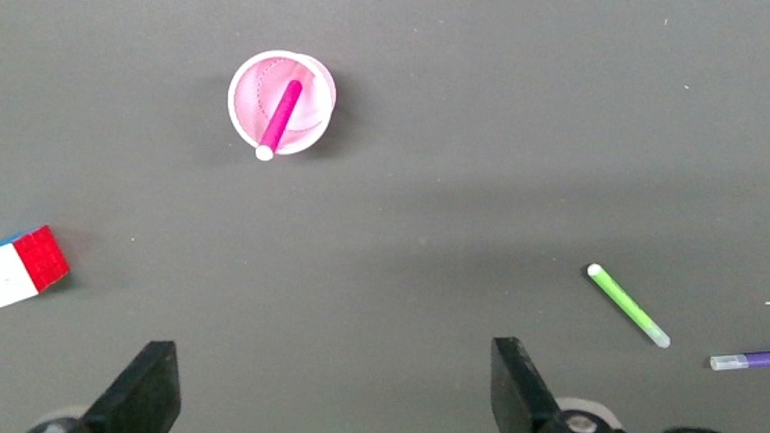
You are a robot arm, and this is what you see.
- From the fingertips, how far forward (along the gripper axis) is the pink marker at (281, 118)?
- About 32.6 cm.
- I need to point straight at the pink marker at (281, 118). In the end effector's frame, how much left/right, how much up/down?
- 7.0 cm left, 8.2 cm up.
